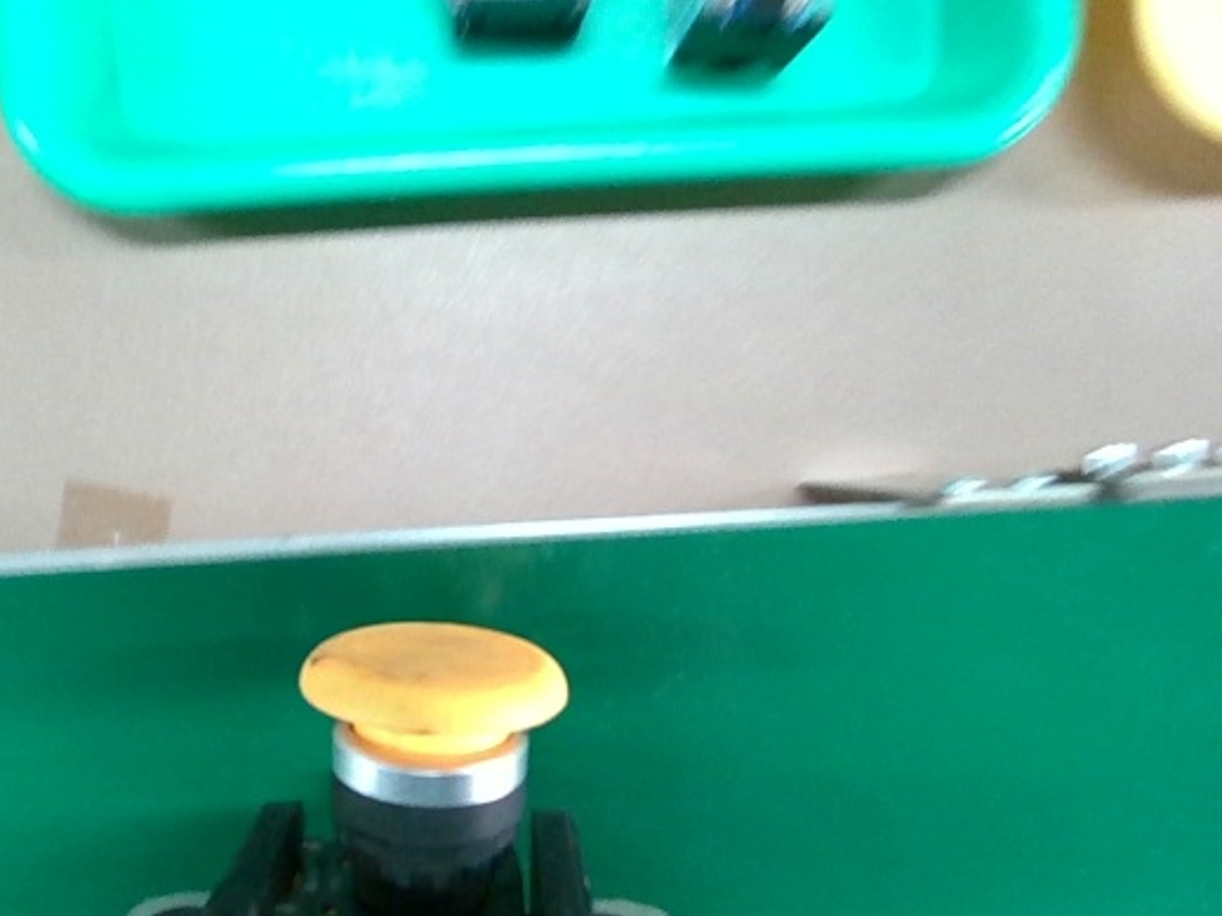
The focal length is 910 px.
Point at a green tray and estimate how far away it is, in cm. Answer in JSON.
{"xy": [163, 85], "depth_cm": 23.2}
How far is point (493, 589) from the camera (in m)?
0.178
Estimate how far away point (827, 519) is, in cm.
18.0
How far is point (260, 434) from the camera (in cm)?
24.4
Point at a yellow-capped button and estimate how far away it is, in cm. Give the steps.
Location: (432, 691)
Edges: (303, 671), (562, 708)
Span in pixels = sqrt((562 - 303)^2 + (708 - 671)^2) = 262 px
Physical span ≈ 3.9 cm
Depth = focal length * physical span / span in pixels = 910 * 3.9 / 262 = 13.5 cm
